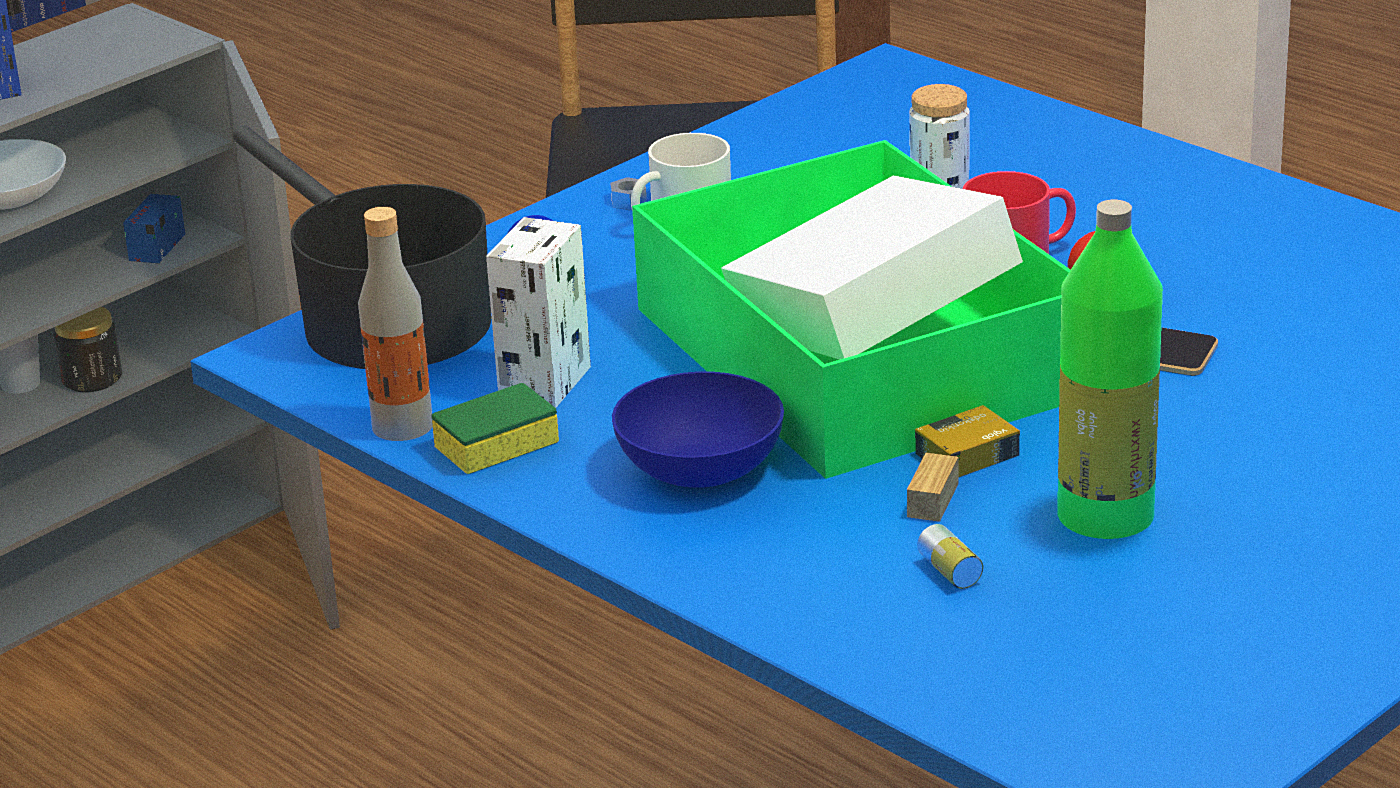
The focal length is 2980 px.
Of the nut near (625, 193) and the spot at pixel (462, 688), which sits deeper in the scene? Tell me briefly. The spot at pixel (462, 688) sits farther back.
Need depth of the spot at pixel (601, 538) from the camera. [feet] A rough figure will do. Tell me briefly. It's 9 feet away.
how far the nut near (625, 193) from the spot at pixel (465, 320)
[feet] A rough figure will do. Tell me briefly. The distance is about 1 foot.
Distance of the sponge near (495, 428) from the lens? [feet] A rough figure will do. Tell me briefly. I'd estimate 9 feet.
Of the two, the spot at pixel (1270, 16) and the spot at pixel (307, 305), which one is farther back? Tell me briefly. My answer is the spot at pixel (1270, 16).
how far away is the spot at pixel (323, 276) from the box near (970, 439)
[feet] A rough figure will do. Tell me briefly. I get 2 feet.
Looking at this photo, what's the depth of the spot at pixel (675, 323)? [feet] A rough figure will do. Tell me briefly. 10 feet from the camera.
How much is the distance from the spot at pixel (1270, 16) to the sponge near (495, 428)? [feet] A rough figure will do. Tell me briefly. I'd say 6 feet.
